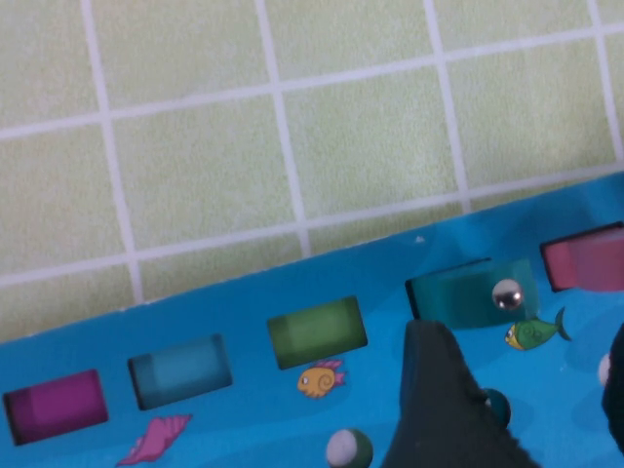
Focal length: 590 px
Of the teal block at column 453, row 296 and the pink fish at column 163, row 431, which lies nearer to the camera?
the teal block
how long is the orange fish at column 317, row 380
1.1 centimeters
How far is the teal block at column 453, row 296 from the orange fish at column 317, row 380?
4.6 centimeters
